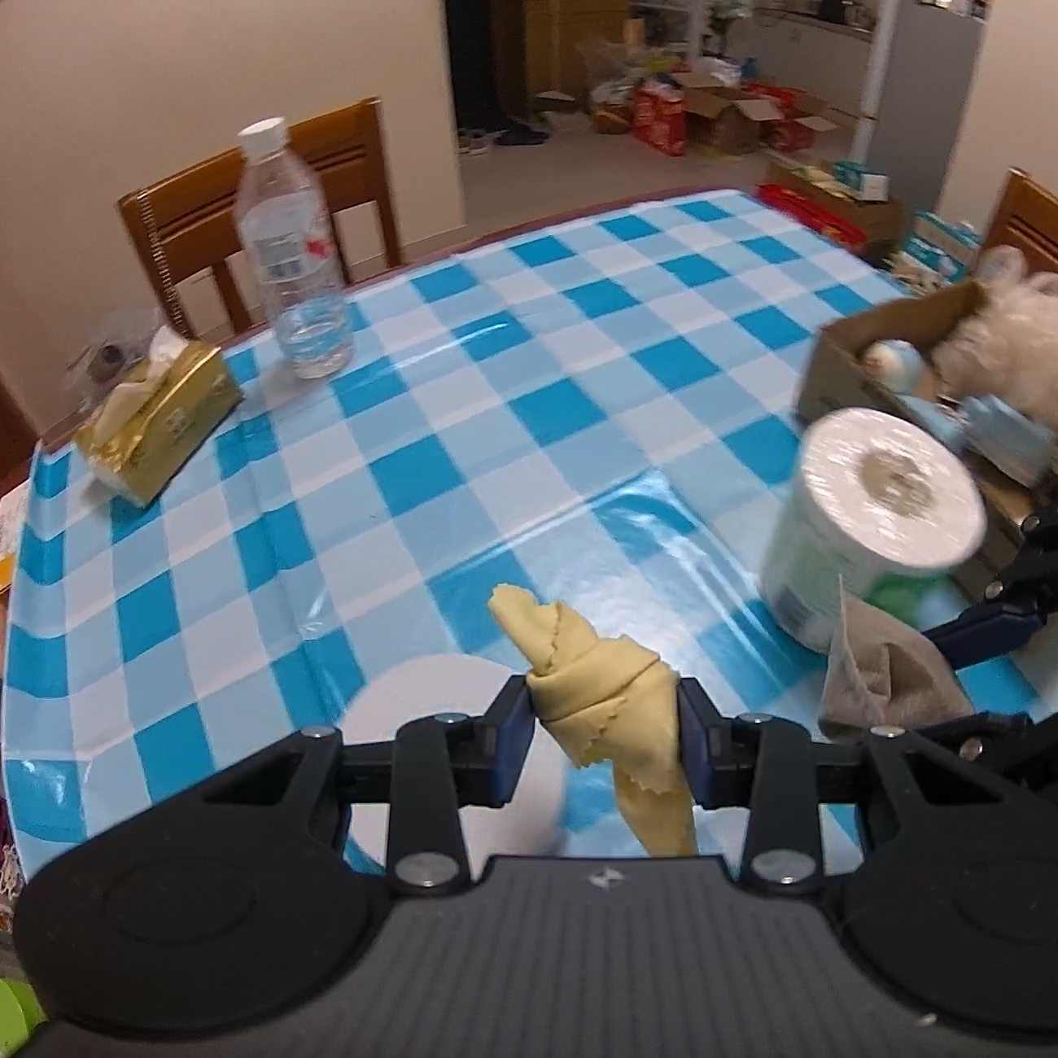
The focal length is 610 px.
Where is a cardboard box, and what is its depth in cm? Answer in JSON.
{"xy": [723, 119], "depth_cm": 247.0}
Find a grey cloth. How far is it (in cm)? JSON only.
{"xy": [907, 674], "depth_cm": 15.9}
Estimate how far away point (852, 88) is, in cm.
296.8
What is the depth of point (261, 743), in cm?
28.1
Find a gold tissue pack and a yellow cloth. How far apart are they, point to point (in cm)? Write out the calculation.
Gold tissue pack: at (134, 453), depth: about 34.4 cm
Yellow cloth: at (605, 696), depth: about 13.9 cm
Offset across the image: about 36.2 cm
Depth offset = 34.4 - 13.9 = 20.5 cm
Total distance = sqrt(offset across the image^2 + depth offset^2) = sqrt(36.2^2 + 20.5^2) = 41.6 cm
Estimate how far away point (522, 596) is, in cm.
15.5
